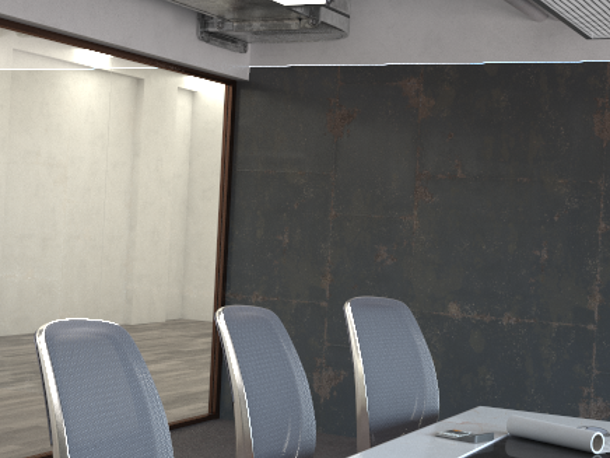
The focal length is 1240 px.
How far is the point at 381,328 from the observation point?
4867 millimetres

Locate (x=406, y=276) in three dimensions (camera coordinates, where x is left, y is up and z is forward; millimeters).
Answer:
(-671, -317, 8389)

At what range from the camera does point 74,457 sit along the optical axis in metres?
2.91

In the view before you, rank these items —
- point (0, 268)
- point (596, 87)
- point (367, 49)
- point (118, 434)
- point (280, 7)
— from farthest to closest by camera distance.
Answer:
point (367, 49)
point (596, 87)
point (280, 7)
point (0, 268)
point (118, 434)

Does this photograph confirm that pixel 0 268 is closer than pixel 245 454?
No

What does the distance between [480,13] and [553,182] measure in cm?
121

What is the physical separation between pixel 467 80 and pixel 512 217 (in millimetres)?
946

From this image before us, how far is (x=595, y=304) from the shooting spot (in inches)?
311

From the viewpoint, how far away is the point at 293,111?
344 inches

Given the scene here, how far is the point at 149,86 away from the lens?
7877 millimetres

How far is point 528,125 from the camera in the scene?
318 inches

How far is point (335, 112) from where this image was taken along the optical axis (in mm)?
8616

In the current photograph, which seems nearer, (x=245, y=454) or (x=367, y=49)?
(x=245, y=454)

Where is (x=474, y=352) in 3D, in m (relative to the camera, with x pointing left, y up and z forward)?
(-1.10, -0.80, 8.20)

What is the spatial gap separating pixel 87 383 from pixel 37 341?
17cm

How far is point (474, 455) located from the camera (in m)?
3.95

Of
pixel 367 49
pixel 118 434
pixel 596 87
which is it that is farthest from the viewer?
pixel 367 49

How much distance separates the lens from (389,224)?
8442 millimetres

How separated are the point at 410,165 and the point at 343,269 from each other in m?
0.85

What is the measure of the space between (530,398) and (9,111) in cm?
377

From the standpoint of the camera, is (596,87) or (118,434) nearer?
(118,434)

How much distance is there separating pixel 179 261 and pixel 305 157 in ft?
3.82

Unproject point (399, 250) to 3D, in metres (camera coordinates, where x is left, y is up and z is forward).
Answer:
(-0.63, -0.14, 8.41)
